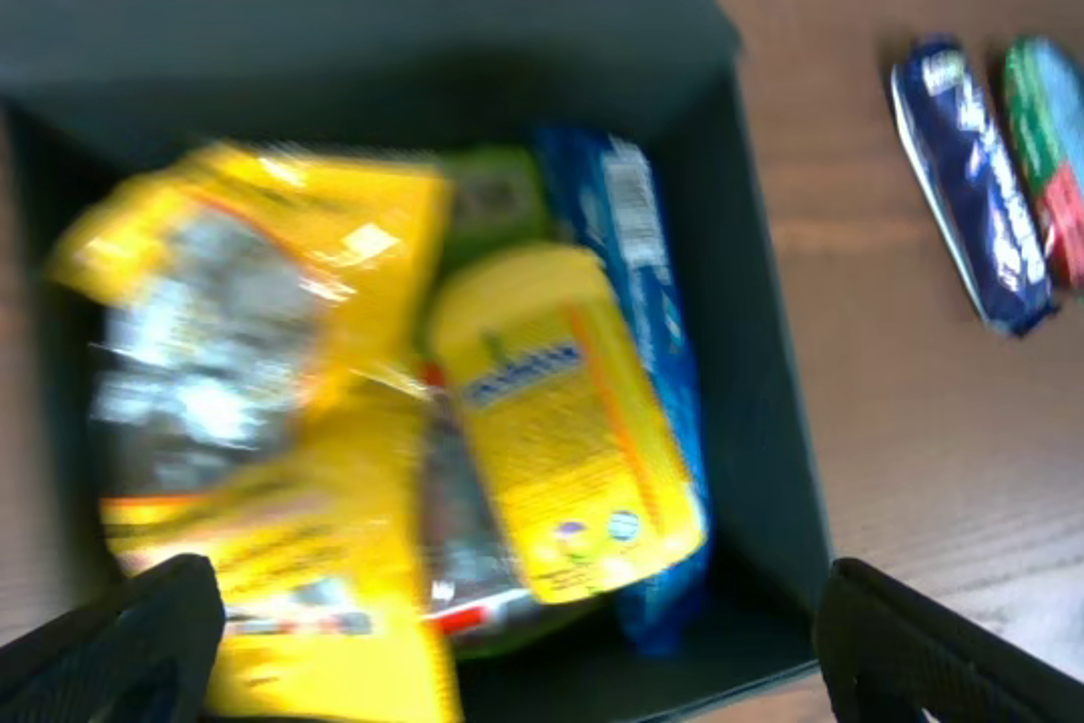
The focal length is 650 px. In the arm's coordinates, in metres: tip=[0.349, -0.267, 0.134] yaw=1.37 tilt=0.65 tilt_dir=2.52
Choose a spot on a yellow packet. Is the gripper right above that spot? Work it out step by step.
Yellow packet: at (304, 529)
Where the gripper would land: (431, 535)
Offset right in the image ≈ -0.029 m
Offset up in the image ≈ 0.002 m
Image right, in the arm's axes = (cos(yaw), sin(yaw)) = (cos(1.37), sin(1.37)) = (0.199, 0.980)
Image up, in the arm's axes = (-sin(yaw), cos(yaw)) = (-0.980, 0.199)
Move = offset right × image right + offset up × image up = -0.029 × (0.199, 0.980) + 0.002 × (-0.980, 0.199) = (-0.008, -0.028) m
Goal = tip + move = (0.349, -0.267) + (-0.008, -0.028) = (0.341, -0.295) m
Length of the move = √((-0.008)² + (-0.028)²) = 0.029 m
Lined up (within 0.02 m)? 0.029 ≥ 0.02, so no
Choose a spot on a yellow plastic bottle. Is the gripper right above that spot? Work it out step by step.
Yellow plastic bottle: at (573, 442)
Where the gripper would land: (431, 535)
Offset right in the image ≈ 0.034 m
Offset up in the image ≈ 0.022 m
Image right, in the arm's axes = (cos(yaw), sin(yaw)) = (cos(1.37), sin(1.37)) = (0.199, 0.980)
Image up, in the arm's axes = (-sin(yaw), cos(yaw)) = (-0.980, 0.199)
Move = offset right × image right + offset up × image up = 0.034 × (0.199, 0.980) + 0.022 × (-0.980, 0.199) = (-0.015, 0.038) m
Goal = tip + move = (0.349, -0.267) + (-0.015, 0.038) = (0.334, -0.229) m
Length of the move = √((-0.015)² + 0.038²) = 0.041 m
Lined up (within 0.02 m)? 0.041 ≥ 0.02, so no
